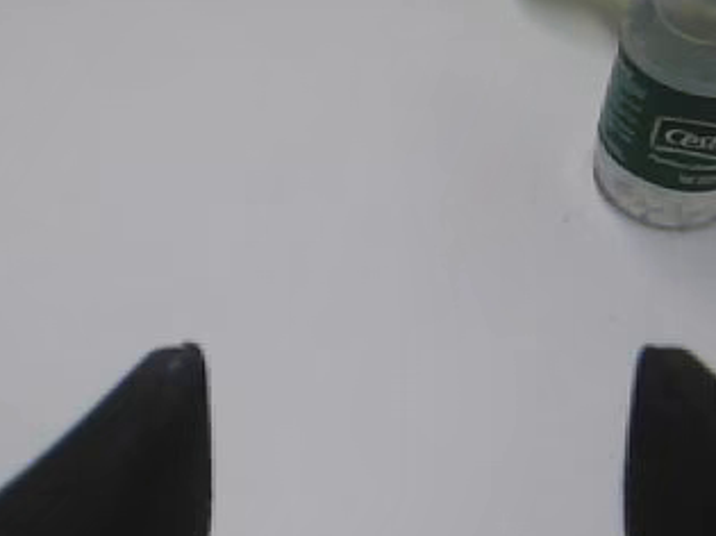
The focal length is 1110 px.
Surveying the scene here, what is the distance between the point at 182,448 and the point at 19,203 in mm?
360

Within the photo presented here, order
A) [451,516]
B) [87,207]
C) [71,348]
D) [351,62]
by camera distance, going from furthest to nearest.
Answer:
1. [351,62]
2. [87,207]
3. [71,348]
4. [451,516]

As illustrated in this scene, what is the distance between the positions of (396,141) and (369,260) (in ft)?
0.21

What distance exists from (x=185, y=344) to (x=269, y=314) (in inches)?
1.26

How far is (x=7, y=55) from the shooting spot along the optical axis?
0.50 m

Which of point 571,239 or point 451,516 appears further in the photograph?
point 571,239

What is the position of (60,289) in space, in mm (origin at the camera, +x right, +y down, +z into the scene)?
(-110, 7, 423)

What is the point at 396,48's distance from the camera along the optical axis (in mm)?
506

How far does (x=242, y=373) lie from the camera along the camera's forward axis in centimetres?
40.4

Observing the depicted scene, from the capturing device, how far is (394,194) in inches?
17.88

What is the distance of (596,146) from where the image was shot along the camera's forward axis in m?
0.45

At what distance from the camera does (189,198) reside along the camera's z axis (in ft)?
1.48

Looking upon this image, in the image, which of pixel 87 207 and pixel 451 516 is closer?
pixel 451 516

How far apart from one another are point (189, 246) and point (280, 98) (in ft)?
0.29

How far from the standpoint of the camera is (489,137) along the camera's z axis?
47.4cm

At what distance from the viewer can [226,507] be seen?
0.38m

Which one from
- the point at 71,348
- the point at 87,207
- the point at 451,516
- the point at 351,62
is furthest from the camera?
the point at 351,62

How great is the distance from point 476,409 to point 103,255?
0.500 feet

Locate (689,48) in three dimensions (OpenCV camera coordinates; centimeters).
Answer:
(11.4, -7.5, 37.5)

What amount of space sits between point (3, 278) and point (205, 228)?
7.6cm

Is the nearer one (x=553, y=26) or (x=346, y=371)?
(x=346, y=371)

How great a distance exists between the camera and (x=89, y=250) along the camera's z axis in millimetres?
434

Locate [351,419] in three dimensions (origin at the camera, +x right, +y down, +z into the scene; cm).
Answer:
(-0.2, 5.1, 39.5)
